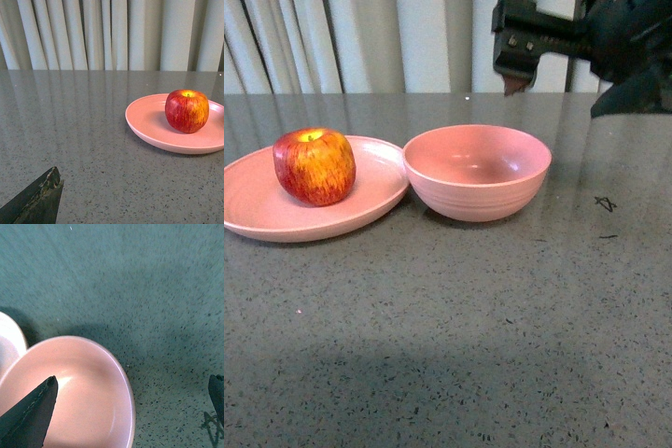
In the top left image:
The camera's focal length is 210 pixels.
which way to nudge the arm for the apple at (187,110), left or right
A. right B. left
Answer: A.
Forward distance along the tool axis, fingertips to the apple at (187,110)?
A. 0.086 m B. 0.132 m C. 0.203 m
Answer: C.
